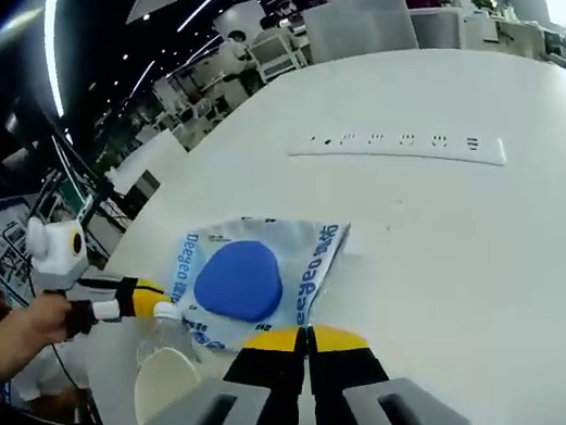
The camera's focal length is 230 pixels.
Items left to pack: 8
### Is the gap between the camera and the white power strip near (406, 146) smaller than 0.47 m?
yes

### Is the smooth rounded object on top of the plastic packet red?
No, it is blue.

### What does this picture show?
A gripper with yellow-tipped fingers reaches over a white table holding a blue rounded object on a plastic packet, a bottle, a cup and a power strip, with an office in the background.

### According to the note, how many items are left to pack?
8 items

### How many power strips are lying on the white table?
One

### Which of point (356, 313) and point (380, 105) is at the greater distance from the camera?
point (380, 105)

